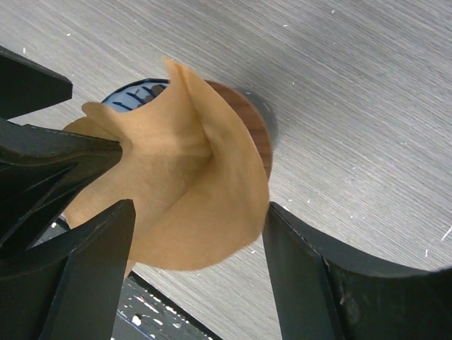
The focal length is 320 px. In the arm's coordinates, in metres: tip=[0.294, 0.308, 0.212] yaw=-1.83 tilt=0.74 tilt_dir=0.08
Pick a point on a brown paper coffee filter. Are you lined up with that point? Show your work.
Brown paper coffee filter: at (189, 172)
Spot straight below the gripper: (252, 152)
Error right in the image ~ -0.006 m
Error up in the image ~ 0.015 m (measured parallel to the ground, though from here the point appears below the landing spot)
Image right, in the arm's axes = (cos(yaw), sin(yaw)) = (cos(-1.83), sin(-1.83)) = (-0.256, -0.967)
Image up, in the arm's axes = (-sin(yaw), cos(yaw)) = (0.967, -0.256)
Move = error right * image right + error up * image up = -0.006 * (-0.256, -0.967) + 0.015 * (0.967, -0.256) = (0.016, 0.002) m
Target = tip + move = (0.294, 0.308) + (0.016, 0.002) = (0.310, 0.310) m
Length of the move = sqrt(0.016**2 + 0.002**2) = 0.016 m
Lined up (within 0.02 m)? 0.016 < 0.02, so yes
